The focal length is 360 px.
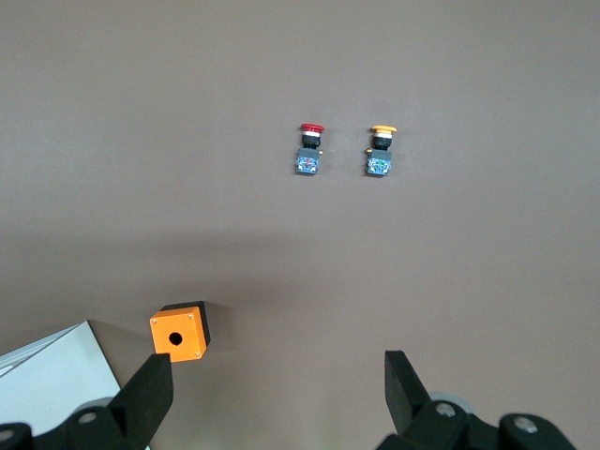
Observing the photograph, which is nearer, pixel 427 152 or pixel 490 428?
pixel 490 428

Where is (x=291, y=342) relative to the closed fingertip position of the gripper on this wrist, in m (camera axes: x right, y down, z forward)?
(-0.009, 0.146, 0.478)

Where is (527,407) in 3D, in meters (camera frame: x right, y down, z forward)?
(0.409, 0.329, 0.653)

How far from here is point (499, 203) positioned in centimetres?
60.9

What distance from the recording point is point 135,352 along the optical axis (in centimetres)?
64.5

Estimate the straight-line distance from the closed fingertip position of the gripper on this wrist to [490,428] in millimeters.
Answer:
89

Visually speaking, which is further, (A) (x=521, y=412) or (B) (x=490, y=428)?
(A) (x=521, y=412)

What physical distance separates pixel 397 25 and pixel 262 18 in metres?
0.217

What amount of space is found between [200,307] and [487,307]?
500 mm

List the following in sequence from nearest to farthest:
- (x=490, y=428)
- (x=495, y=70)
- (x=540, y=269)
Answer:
1. (x=490, y=428)
2. (x=495, y=70)
3. (x=540, y=269)

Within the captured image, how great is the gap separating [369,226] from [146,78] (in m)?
0.442

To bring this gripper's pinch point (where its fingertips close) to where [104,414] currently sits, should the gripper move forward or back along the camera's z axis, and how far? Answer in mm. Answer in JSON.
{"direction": "back", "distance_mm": 57}

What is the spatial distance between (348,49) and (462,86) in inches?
7.70

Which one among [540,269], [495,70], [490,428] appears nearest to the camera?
[490,428]

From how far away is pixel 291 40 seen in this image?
0.579 metres

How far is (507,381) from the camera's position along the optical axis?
64.7 cm

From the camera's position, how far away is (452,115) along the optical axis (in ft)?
1.941

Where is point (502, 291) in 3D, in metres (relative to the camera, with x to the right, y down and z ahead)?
(0.348, 0.113, 0.627)

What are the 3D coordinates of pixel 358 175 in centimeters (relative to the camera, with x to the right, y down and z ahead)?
(9.4, -8.5, 60.6)

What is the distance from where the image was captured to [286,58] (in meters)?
0.583

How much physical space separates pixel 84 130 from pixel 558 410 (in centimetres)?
96.5

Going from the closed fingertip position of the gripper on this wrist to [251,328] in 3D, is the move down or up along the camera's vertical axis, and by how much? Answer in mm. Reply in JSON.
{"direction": "down", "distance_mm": 120}

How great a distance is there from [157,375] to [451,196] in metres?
0.573

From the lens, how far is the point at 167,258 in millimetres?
625

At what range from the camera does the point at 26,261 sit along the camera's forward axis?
2.055ft

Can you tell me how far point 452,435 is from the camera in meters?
0.094

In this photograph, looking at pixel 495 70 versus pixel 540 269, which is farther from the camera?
pixel 540 269
